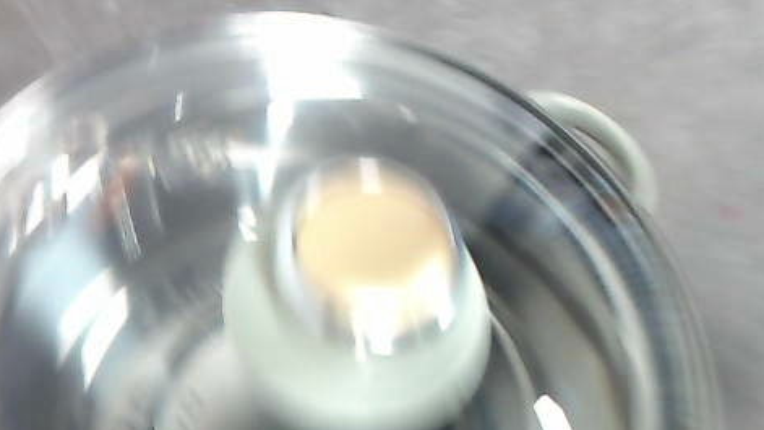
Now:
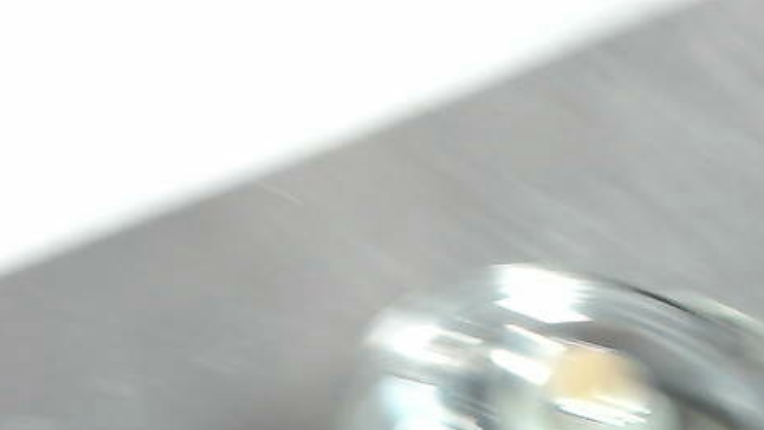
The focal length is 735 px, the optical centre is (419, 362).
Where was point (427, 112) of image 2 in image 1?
out of view
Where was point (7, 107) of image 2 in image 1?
out of view
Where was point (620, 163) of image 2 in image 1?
out of view
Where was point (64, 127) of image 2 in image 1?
out of view
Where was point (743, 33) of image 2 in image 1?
out of view
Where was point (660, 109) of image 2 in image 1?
out of view
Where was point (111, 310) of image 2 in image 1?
out of view
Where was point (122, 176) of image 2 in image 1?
out of view
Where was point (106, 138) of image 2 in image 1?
out of view
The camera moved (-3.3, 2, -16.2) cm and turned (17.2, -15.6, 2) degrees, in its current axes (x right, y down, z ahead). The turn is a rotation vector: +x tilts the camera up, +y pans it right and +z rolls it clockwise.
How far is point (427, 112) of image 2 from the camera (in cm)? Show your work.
In image 1: out of view, so can't triangulate
Estimated depth ~ 79.9 cm
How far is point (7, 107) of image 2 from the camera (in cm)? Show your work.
In image 1: out of view, so can't triangulate
Estimated depth ~ 62.0 cm
